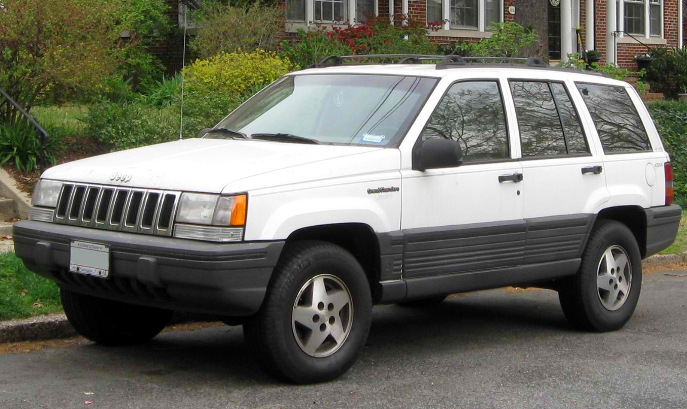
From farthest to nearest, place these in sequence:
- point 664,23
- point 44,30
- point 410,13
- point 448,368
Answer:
1. point 664,23
2. point 410,13
3. point 44,30
4. point 448,368

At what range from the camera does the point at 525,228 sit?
6.57m

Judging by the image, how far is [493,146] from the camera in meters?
6.54

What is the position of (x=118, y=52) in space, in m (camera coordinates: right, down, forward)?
(-2.77, -1.88, 12.18)

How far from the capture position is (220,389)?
5516 millimetres

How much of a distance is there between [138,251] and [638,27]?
23.2m

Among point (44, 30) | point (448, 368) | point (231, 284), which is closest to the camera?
point (231, 284)

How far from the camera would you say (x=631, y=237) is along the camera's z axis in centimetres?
740

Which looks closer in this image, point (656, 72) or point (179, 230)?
point (179, 230)

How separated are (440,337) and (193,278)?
2.62m

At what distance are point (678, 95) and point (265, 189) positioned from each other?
20382 mm

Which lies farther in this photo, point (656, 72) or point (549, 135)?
point (656, 72)

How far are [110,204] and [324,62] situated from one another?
242 cm

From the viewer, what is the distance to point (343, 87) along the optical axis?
6551mm

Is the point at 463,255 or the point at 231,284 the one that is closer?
the point at 231,284

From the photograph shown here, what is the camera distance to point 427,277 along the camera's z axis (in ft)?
19.9

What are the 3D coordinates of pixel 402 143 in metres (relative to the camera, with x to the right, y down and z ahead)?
(0.36, -0.37, 5.96)

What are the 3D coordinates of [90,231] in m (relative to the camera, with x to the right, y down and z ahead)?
(-1.41, 0.15, 5.52)

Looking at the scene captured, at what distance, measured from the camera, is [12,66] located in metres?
10.9

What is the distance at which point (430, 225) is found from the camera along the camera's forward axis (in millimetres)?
6047

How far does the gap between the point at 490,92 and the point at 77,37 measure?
612 centimetres

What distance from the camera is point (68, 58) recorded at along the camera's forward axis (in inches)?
432

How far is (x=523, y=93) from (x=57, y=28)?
6098mm
